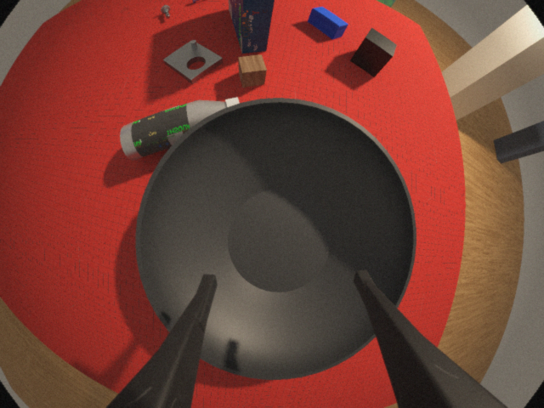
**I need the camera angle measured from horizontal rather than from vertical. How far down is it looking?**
81°

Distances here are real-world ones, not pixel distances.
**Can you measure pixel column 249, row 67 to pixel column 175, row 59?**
11.8 cm

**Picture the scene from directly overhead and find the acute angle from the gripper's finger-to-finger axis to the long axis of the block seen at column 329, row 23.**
49°

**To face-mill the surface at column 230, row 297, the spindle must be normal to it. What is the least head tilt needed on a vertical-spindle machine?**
31°

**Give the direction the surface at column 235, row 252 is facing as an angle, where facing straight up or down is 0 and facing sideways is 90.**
0°

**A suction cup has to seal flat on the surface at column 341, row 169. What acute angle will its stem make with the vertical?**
37°

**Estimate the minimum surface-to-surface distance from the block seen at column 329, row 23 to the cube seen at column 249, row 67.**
16.2 cm

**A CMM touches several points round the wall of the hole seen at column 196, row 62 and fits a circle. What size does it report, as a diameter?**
2.8 cm

